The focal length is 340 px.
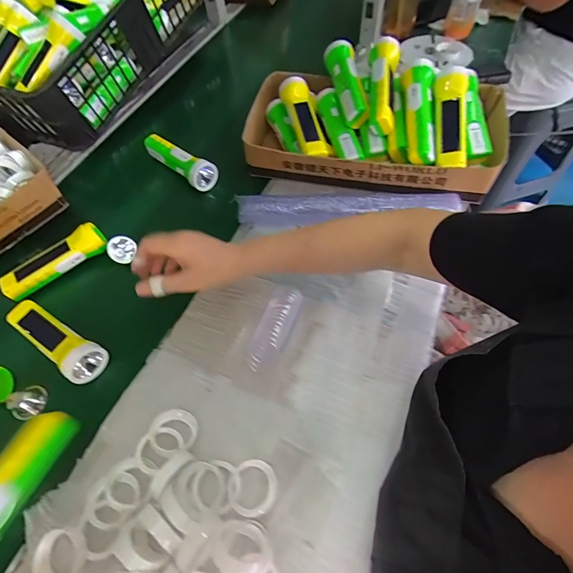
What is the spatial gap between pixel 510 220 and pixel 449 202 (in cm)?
22.0

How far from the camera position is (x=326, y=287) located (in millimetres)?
502

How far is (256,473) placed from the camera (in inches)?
15.10

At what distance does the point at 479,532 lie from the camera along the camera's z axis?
0.204 m

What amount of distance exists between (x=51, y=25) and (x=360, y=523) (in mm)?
791

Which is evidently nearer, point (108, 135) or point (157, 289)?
point (157, 289)

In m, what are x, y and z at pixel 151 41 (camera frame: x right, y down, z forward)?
(-0.259, -0.470, 0.650)

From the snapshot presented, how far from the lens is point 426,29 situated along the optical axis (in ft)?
2.079

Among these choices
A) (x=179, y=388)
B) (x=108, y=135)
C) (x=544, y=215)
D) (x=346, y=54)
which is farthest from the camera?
(x=108, y=135)

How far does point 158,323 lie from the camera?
58.8cm

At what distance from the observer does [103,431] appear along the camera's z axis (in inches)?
16.64

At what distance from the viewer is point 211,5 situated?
2.340ft

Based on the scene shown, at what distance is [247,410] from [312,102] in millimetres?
502

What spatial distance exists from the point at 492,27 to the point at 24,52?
2.572 ft

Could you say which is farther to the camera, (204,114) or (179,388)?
(204,114)

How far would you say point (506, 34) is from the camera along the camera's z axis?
62.2 cm

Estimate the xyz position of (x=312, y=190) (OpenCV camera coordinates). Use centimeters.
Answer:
(4.7, -17.3, 61.0)

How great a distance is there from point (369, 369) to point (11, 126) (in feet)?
2.546

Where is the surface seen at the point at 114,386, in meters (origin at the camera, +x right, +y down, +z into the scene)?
(-0.275, 0.161, 0.543)

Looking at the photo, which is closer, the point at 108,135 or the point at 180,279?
the point at 180,279

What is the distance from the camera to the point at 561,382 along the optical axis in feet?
0.622

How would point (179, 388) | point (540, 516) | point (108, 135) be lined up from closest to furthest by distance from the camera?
point (540, 516) < point (179, 388) < point (108, 135)

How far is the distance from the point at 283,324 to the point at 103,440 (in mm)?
265
